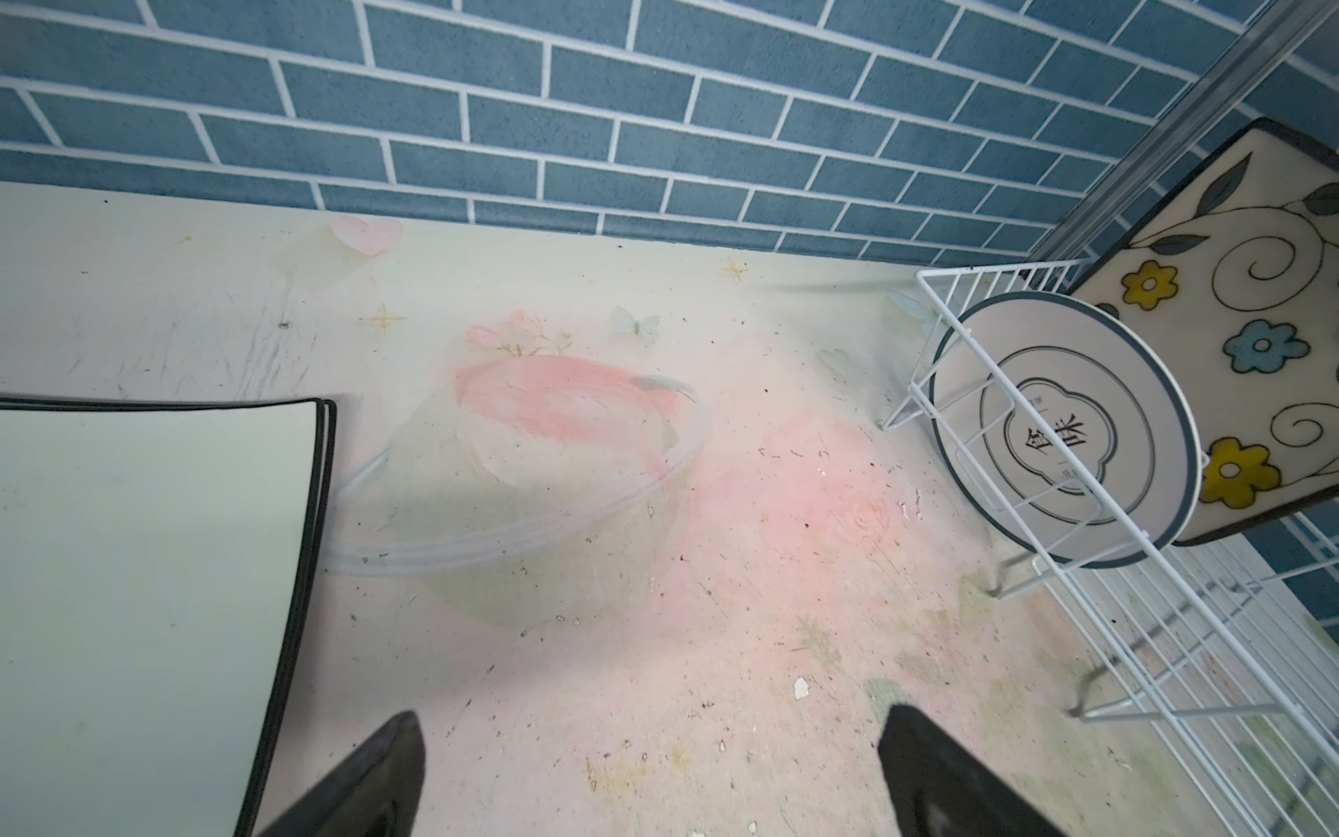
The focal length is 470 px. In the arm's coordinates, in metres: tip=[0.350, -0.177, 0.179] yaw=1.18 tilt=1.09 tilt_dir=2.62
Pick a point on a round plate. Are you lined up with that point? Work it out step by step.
Round plate: pixel (1076, 361)
Going straight down, the gripper lands at: (555, 779)
Gap right in the picture ≈ 0.283 m
Gap up in the picture ≈ 0.199 m
Picture right, in the arm's axes = (cos(yaw), sin(yaw)) = (cos(1.18), sin(1.18)) = (0.381, 0.925)
Picture up, in the arm's axes = (-sin(yaw), cos(yaw)) = (-0.925, 0.381)
Move = gap right × picture right + gap up × picture up = 0.283 × (0.381, 0.925) + 0.199 × (-0.925, 0.381) = (-0.076, 0.338) m
New position = tip + move = (0.350, -0.177) + (-0.076, 0.338) = (0.274, 0.161) m
Length of the move = √((-0.076)² + 0.338²) = 0.346 m
Lined up (within 0.02 m)? 0.346 ≥ 0.02, so no
